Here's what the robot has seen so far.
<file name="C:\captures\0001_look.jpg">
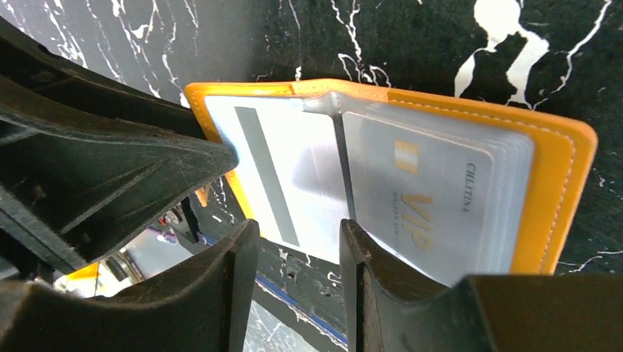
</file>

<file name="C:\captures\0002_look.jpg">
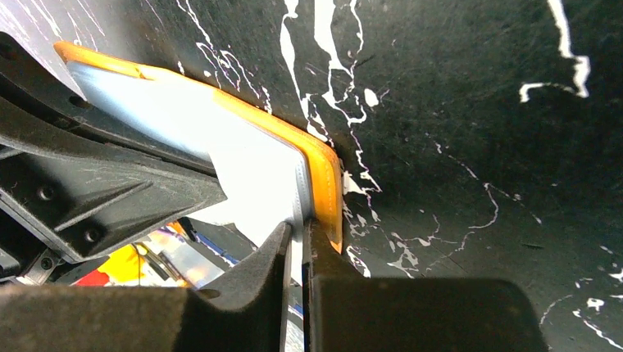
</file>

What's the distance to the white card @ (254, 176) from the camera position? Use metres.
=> 0.147 m
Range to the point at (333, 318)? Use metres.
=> 0.035 m
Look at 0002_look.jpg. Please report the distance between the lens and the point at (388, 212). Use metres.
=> 0.115 m
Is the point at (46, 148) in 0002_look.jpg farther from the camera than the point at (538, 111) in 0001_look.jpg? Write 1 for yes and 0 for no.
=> 1
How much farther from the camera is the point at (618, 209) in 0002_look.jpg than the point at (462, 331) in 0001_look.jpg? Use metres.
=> 0.027 m
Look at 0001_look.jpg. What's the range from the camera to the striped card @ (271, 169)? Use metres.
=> 0.170 m
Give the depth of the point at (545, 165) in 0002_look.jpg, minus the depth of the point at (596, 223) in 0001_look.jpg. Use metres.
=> -0.034 m
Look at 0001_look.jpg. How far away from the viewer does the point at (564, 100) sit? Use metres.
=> 0.091 m
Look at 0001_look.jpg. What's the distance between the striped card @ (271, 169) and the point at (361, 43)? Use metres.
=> 0.074 m
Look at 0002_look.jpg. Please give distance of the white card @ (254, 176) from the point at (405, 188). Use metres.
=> 0.068 m
